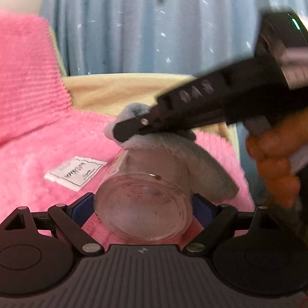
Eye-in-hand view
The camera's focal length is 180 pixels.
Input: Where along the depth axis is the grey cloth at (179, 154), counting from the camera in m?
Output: 0.149
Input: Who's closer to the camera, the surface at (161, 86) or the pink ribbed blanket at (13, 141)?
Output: pink ribbed blanket at (13, 141)
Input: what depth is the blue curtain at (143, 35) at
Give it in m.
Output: 0.585
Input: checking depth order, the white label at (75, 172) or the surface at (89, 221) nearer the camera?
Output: surface at (89, 221)
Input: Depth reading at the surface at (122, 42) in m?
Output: 0.627
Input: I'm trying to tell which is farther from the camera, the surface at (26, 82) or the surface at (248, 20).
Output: surface at (248, 20)
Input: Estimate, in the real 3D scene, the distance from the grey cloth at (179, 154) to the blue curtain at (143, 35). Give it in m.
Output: 0.639
